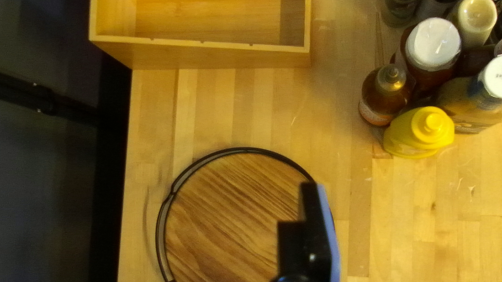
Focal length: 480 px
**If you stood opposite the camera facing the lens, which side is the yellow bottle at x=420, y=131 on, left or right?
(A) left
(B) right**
A

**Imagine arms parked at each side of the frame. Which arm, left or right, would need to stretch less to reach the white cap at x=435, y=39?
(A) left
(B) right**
B

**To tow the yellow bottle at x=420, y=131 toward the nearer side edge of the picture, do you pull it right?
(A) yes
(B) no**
A

